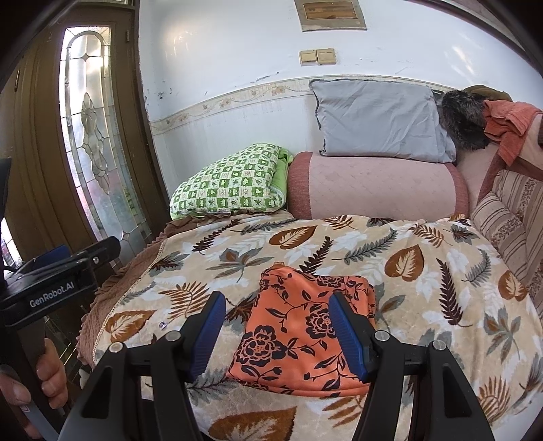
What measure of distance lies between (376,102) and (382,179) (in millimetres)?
351

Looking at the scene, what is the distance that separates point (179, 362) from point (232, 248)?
0.59 m

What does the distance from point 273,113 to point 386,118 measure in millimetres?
543

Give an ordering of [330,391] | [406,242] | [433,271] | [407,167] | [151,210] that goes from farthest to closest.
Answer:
[151,210] > [407,167] > [406,242] > [433,271] > [330,391]

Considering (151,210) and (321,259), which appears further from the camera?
(151,210)

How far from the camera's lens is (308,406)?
0.778ft

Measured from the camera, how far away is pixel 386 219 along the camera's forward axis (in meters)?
0.68

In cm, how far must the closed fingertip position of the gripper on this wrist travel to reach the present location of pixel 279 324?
21.9

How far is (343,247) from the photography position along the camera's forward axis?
0.58m

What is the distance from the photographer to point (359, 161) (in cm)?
75.0

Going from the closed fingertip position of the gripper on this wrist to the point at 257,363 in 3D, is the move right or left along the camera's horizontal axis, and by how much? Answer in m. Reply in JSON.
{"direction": "left", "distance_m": 0.026}

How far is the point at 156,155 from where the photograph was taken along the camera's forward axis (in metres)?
1.09

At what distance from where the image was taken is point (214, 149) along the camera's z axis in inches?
42.71

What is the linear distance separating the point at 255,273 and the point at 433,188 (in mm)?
739

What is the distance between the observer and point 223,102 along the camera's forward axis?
925mm

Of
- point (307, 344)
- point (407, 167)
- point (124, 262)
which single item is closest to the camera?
point (307, 344)

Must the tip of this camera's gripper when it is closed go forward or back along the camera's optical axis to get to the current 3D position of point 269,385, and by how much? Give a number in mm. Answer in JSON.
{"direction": "forward", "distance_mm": 115}

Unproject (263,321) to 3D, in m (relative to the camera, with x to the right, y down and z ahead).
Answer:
(-0.018, 0.132, 0.316)

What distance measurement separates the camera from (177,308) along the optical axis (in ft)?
1.44

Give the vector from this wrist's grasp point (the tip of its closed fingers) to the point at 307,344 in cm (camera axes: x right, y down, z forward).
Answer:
(5.0, 12.8, 16.2)

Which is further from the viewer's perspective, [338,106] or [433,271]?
[338,106]

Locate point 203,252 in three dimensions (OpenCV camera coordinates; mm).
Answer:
(-234, 45, 654)

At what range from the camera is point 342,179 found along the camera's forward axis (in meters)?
0.73

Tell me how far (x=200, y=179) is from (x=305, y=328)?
75.1cm

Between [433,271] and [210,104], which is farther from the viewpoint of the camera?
[210,104]

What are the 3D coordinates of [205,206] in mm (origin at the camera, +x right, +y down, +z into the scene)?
(-276, -127, 787)

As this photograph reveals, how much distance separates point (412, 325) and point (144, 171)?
140.2cm
